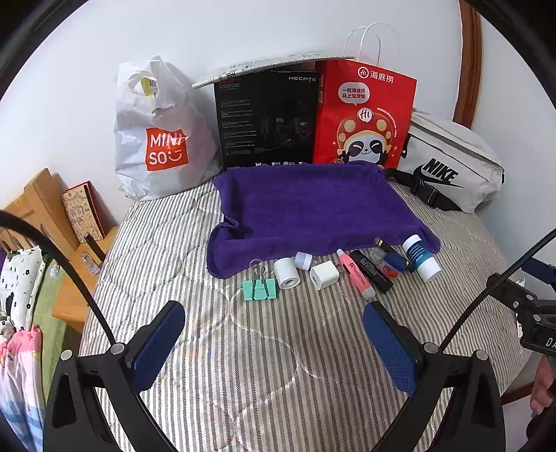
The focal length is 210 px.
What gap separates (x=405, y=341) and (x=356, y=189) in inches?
16.03

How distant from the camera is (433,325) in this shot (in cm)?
22.2

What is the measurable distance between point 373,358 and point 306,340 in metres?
0.086

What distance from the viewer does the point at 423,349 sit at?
61mm

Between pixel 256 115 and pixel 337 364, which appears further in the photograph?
pixel 256 115

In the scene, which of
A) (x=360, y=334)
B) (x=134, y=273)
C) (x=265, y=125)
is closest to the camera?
(x=360, y=334)

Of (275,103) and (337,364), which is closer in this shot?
(337,364)

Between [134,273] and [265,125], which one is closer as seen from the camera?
[134,273]

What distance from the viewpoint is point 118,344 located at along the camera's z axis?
0.207ft

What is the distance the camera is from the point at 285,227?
348 millimetres

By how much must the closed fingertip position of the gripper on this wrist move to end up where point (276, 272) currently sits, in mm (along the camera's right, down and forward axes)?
(3, 5, 143)

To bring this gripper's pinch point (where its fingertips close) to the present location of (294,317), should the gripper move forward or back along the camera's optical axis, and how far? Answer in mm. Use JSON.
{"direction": "forward", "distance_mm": 119}

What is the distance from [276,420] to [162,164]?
1.426 ft

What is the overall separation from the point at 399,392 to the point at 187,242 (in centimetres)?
37.6

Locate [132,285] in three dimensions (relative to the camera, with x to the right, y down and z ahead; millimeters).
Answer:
(-220, 69, 275)

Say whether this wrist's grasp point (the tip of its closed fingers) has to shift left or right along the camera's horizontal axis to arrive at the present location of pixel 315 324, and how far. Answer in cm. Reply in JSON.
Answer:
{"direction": "right", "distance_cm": 4.9}

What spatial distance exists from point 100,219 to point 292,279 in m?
0.725

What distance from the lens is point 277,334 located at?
0.235m

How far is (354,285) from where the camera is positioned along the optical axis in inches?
10.94

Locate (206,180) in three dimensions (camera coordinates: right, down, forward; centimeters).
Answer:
(-15.4, -13.7, 45.3)

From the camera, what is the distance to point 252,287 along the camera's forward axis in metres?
0.265

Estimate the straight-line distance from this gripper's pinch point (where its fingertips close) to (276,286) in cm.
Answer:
14.1

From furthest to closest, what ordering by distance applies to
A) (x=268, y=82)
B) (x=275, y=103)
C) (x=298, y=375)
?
(x=275, y=103)
(x=268, y=82)
(x=298, y=375)

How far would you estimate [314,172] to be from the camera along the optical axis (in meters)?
0.433

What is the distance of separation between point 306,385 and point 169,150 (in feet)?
1.365

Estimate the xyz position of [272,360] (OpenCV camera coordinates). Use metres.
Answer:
(-0.002, 0.133, 0.212)

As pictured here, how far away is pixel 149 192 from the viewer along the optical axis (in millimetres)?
398
